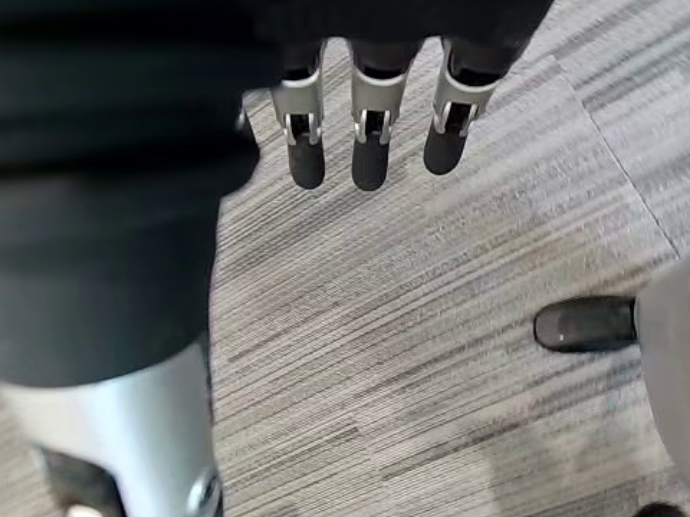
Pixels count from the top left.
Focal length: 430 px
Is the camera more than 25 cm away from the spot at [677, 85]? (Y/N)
Y

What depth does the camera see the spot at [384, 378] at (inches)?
22.8 in

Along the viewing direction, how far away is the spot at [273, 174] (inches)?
27.2 in

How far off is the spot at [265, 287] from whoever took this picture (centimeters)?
65.9 cm

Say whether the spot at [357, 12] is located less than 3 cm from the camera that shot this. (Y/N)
N

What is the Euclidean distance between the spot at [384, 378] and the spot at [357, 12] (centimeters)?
54.9 cm

